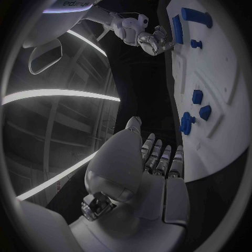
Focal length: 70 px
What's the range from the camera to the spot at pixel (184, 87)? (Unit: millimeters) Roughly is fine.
181 mm.

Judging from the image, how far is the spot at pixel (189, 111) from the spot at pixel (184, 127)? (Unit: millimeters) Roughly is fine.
44 mm.

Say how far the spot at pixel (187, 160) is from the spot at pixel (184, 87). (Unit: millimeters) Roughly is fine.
193 mm.

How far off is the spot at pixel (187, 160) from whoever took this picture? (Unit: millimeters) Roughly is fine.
171 mm.

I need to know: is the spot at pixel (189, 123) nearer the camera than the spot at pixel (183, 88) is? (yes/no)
Yes.

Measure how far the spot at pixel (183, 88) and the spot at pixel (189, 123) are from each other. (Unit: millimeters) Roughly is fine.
105 mm.

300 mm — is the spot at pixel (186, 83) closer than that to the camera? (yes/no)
Yes.

